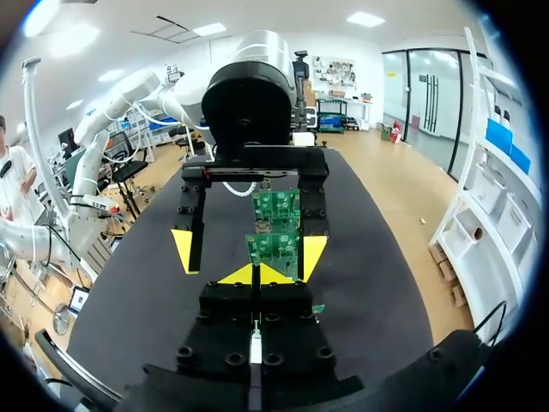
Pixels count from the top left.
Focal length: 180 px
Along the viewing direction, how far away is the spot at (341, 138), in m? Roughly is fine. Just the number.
3.1
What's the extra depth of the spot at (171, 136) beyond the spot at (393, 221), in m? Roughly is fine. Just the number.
1.2
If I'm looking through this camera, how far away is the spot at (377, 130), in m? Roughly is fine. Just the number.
3.6
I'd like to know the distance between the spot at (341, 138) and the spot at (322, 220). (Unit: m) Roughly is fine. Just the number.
3.5
